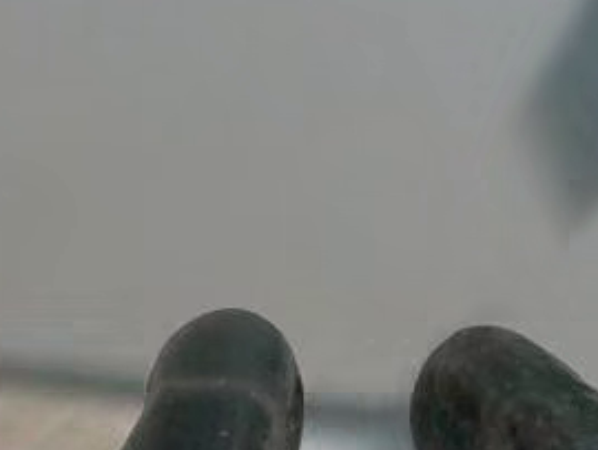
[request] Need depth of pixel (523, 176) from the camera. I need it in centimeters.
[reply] 17.8
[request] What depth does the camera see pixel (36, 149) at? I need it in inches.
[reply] 6.7
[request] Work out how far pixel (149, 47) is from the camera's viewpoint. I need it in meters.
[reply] 0.166
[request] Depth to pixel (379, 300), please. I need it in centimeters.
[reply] 18.3
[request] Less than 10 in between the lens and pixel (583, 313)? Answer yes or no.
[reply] Yes
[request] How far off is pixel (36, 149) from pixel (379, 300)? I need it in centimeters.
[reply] 7.3
